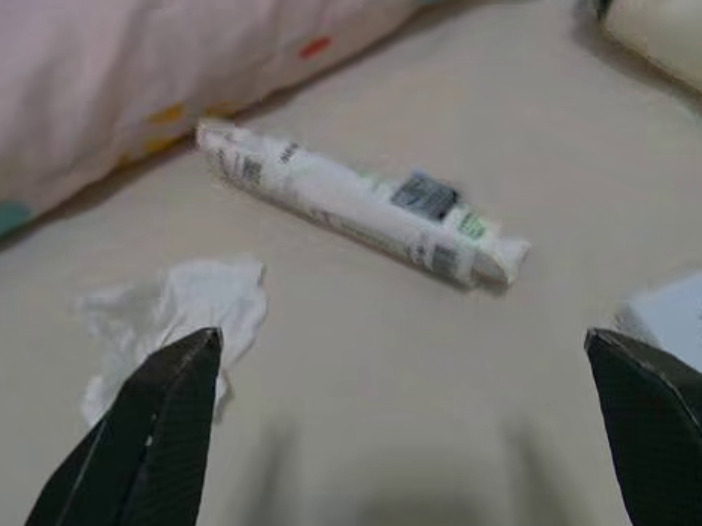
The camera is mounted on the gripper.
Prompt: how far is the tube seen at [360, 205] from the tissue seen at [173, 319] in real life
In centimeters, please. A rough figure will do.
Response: about 8 cm

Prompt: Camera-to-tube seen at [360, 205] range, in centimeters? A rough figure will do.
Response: about 24 cm

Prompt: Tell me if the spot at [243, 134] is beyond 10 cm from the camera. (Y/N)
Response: Y

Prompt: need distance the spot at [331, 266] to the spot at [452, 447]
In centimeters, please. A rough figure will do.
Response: about 8 cm

